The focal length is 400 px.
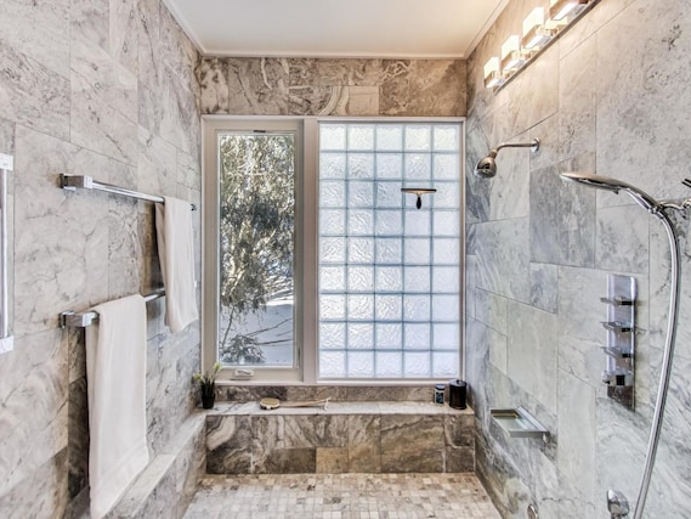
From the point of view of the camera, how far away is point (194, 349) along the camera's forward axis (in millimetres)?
2308

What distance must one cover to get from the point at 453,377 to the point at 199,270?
1693mm

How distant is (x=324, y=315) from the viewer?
2.45 meters

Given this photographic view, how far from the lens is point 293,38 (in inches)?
85.6

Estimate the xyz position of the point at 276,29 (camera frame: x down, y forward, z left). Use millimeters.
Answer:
(-1212, 2085, 367)

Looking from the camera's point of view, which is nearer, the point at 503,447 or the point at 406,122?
the point at 503,447

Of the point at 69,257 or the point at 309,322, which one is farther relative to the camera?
the point at 309,322

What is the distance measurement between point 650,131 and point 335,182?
1.64 m

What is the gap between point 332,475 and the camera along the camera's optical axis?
7.25 ft

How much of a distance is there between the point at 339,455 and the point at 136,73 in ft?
6.97

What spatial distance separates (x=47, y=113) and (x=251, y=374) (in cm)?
177

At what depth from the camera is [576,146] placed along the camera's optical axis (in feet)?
4.35

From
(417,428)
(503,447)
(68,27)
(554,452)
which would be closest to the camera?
(68,27)

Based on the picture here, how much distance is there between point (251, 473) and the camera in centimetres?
222

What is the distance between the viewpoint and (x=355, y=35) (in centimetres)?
214

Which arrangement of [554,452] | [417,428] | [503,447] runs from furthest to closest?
[417,428] > [503,447] > [554,452]

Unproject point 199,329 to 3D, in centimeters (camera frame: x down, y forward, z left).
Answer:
(43, 238, 88)

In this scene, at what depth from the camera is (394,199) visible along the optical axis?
2.43 metres

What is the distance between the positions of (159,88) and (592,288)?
1.93 m

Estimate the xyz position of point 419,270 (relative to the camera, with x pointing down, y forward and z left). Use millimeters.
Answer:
(68, 2455, -455)

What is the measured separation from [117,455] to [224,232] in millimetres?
1434

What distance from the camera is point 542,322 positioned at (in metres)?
1.56

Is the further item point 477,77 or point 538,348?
point 477,77
